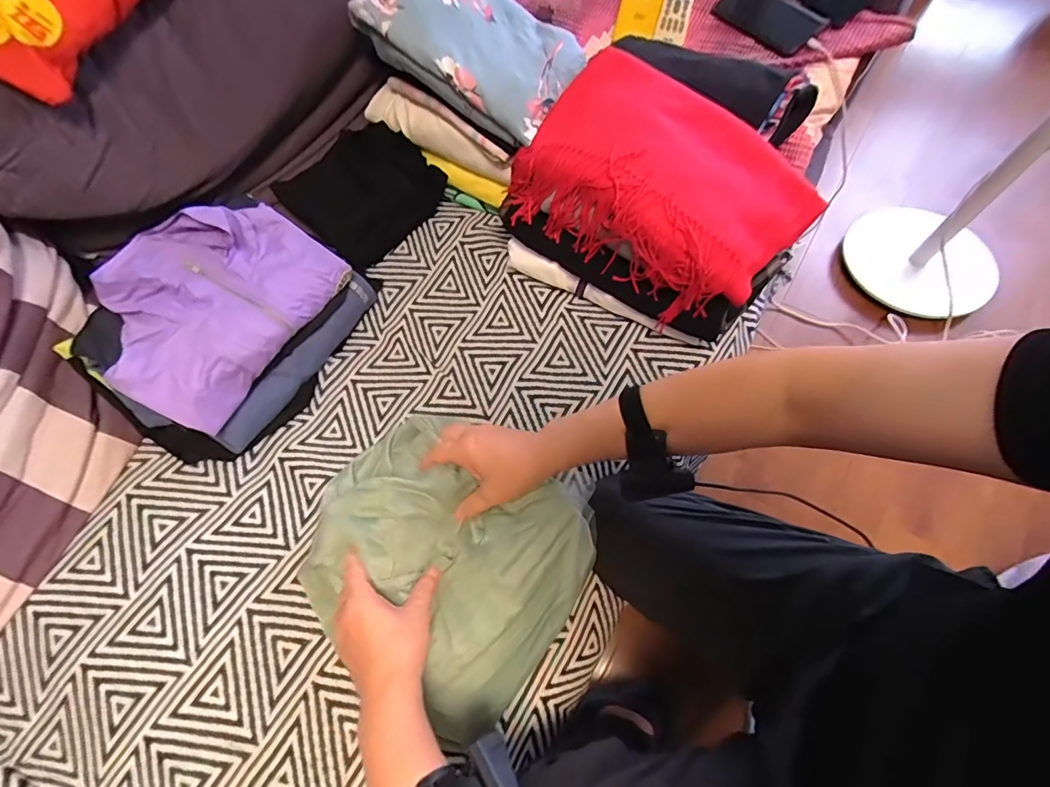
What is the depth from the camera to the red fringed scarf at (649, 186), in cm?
63.4
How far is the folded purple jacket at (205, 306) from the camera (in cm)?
60.6
